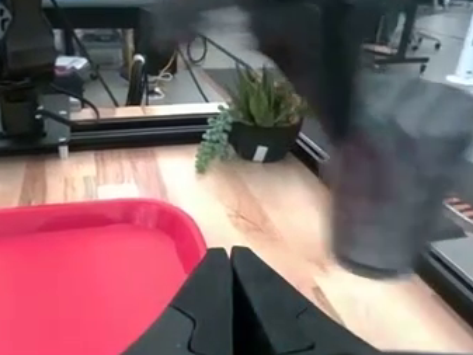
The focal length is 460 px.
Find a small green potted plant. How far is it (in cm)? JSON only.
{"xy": [254, 126], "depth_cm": 56.2}
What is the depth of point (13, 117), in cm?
57.8
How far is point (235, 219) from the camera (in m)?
0.470
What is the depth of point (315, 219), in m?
0.472
